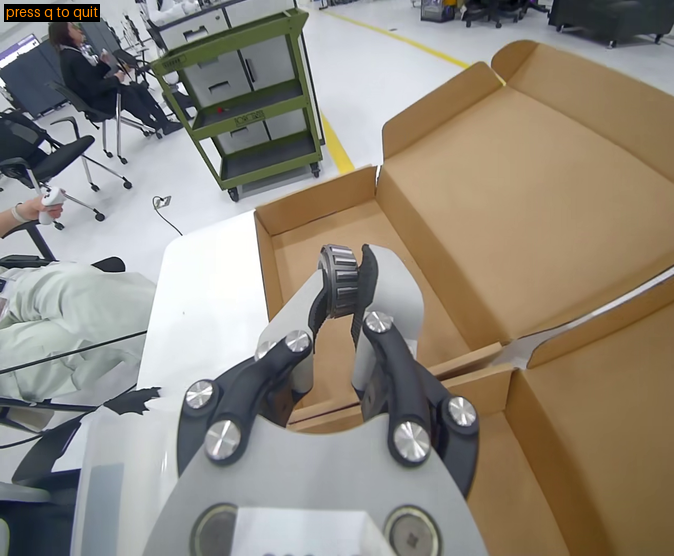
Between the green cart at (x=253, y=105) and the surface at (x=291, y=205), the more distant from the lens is the green cart at (x=253, y=105).
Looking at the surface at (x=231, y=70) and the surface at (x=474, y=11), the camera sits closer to the surface at (x=231, y=70).
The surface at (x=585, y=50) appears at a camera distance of 5.9 ft.
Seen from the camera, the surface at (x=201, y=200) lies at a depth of 5.2 ft.
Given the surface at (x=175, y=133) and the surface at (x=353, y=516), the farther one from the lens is the surface at (x=175, y=133).
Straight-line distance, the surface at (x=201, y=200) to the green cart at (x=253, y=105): 2.2 ft.
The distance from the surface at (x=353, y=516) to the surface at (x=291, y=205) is 1.3 ft.
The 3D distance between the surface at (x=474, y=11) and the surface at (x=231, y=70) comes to 10.5 ft.
